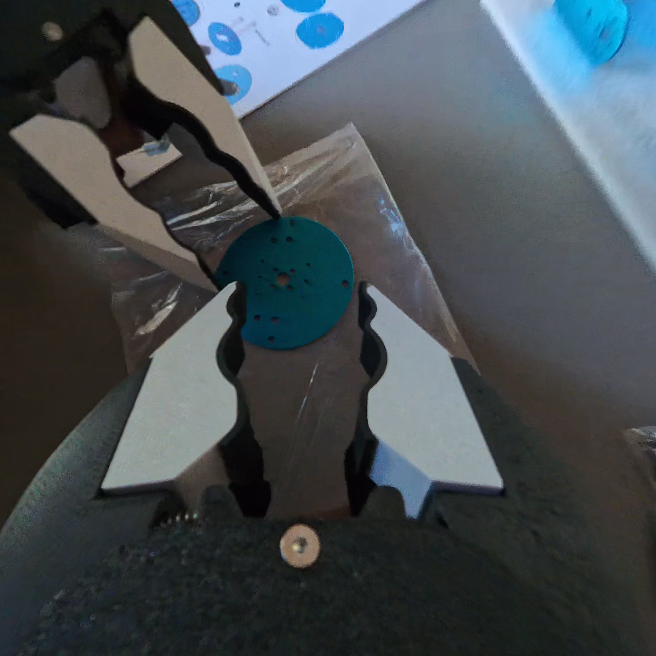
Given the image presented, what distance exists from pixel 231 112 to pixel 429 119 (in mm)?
121

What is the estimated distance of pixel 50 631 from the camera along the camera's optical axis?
0.040 metres

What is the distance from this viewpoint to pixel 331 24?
0.765 feet

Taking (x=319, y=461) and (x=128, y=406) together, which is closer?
(x=128, y=406)

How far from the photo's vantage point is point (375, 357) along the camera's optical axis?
10.2cm

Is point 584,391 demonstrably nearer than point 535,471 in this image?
No

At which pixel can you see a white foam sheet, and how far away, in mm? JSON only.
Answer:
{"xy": [591, 121], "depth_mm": 189}

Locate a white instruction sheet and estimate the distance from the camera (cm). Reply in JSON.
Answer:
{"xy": [275, 15], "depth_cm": 24.2}

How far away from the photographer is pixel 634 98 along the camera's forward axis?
0.621 ft

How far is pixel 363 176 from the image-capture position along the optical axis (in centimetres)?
19.7

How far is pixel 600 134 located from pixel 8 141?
27.9 cm

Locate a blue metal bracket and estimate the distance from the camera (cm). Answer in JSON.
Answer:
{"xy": [600, 15], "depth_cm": 18.5}

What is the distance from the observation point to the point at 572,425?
0.153 m

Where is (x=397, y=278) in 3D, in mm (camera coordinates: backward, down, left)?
(-179, -27, -36)

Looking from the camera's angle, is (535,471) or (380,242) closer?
(535,471)

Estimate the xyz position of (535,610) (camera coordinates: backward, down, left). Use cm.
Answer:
(-4.6, 3.7, -2.7)

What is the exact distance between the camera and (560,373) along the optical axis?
0.522ft

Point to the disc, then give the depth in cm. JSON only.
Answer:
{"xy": [296, 260], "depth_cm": 18.7}

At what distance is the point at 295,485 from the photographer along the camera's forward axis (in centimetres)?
15.7

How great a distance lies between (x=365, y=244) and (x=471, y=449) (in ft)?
0.450

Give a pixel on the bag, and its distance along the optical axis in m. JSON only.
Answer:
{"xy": [380, 226], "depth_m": 0.188}

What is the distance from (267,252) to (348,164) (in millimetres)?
75
